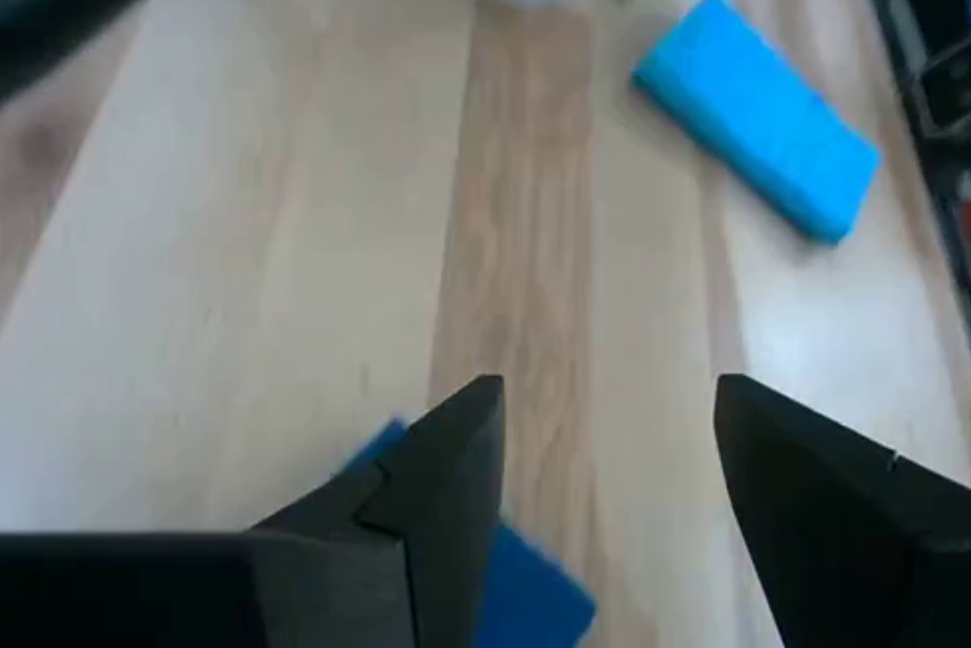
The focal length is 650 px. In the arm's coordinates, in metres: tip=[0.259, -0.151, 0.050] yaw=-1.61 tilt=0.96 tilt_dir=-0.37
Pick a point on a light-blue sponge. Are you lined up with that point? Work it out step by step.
Light-blue sponge: at (751, 112)
Going straight down, the gripper lands at: (495, 490)
Offset right in the image ~ 0.089 m
Offset up in the image ~ 0.147 m
Image right, in the arm's axes = (cos(yaw), sin(yaw)) = (cos(-1.61), sin(-1.61)) = (-0.039, -0.999)
Image up, in the arm's axes = (-sin(yaw), cos(yaw)) = (0.999, -0.039)
Move = offset right * image right + offset up * image up = 0.089 * (-0.039, -0.999) + 0.147 * (0.999, -0.039) = (0.143, -0.095) m
Goal = tip + move = (0.259, -0.151) + (0.143, -0.095) = (0.402, -0.246) m
Distance to move = sqrt(0.143**2 + (-0.095)**2) = 0.172 m
Lined up (within 0.02 m)? 0.172 >= 0.02, so no
